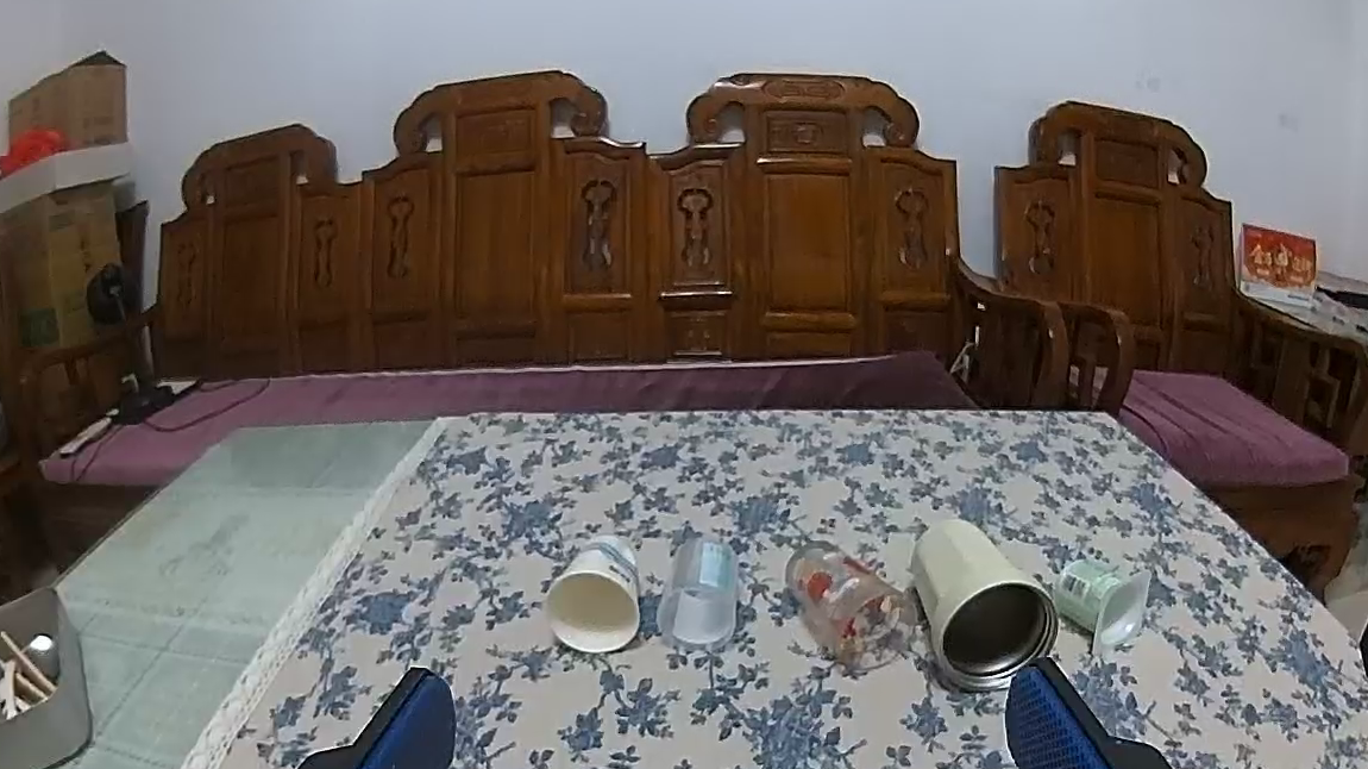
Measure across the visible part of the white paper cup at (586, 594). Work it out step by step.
Physical size ≈ 6.9 cm
Endpoints: (547, 594), (639, 594)
Size in pixels = 639 - 547 = 92 px
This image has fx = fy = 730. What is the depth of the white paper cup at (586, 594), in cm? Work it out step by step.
Distance = focal length · physical size / size in pixels = 730 · 6.9 / 92 = 54.8 cm
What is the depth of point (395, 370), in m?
1.597
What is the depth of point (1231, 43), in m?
1.392
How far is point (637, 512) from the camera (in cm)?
74.1
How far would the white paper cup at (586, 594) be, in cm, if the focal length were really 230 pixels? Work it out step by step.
Distance = focal length · physical size / size in pixels = 230 · 6.9 / 92 = 17.2 cm
